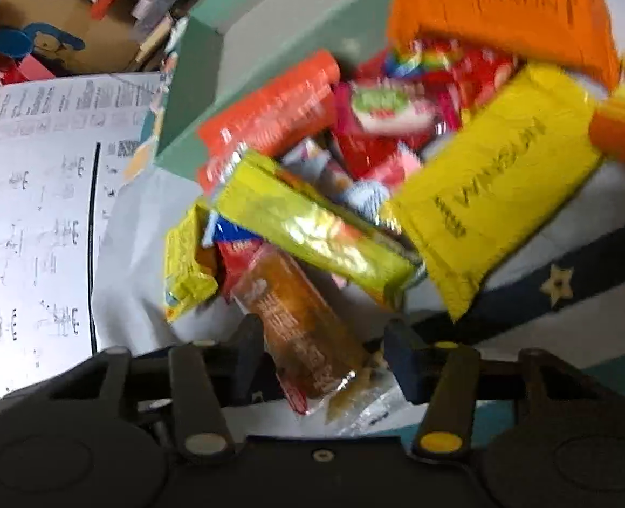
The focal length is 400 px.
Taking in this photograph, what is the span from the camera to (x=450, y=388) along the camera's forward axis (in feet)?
0.24

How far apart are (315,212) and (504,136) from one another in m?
0.09

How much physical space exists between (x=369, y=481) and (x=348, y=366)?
0.12 m

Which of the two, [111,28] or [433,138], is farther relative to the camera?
[111,28]

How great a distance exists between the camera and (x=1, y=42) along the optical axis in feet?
2.09

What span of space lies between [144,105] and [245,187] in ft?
2.22

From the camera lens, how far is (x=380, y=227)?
0.19m

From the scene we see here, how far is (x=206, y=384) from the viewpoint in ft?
0.25

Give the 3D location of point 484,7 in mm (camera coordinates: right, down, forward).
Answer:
(72, -102, 133)

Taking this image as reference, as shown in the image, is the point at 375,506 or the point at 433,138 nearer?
the point at 375,506

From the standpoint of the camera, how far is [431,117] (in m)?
0.17

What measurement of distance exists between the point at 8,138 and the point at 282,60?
72.5 centimetres

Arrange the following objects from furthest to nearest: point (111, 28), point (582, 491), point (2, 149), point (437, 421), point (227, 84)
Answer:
1. point (111, 28)
2. point (2, 149)
3. point (227, 84)
4. point (437, 421)
5. point (582, 491)

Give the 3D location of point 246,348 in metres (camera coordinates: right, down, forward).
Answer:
(-0.019, 0.028, 0.115)

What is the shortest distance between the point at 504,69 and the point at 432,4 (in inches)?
1.80

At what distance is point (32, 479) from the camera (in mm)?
41

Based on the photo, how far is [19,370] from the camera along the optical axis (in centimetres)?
47.9

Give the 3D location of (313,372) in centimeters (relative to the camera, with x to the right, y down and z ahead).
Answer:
(0.0, 5.5, 17.9)

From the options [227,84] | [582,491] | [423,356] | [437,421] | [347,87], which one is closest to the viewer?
[582,491]

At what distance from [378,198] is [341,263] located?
0.133 ft

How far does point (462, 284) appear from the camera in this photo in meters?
0.15

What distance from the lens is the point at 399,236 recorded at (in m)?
0.18
